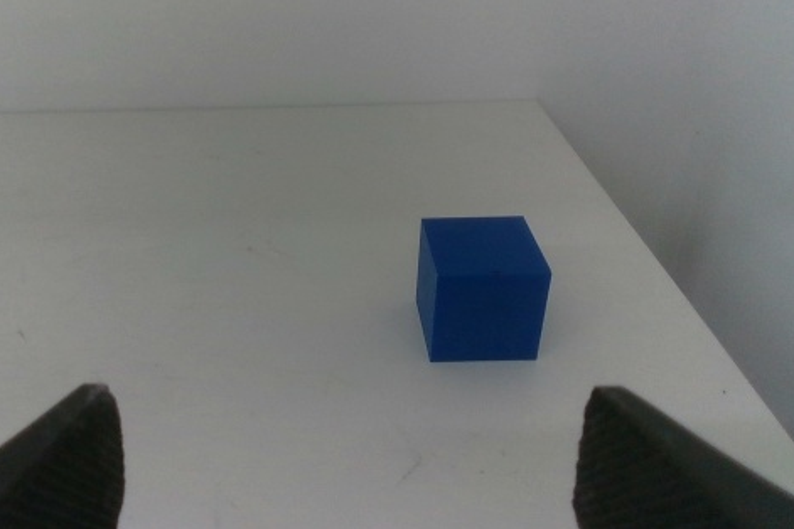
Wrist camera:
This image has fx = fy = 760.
The width across the blue cube works out to 6 cm.
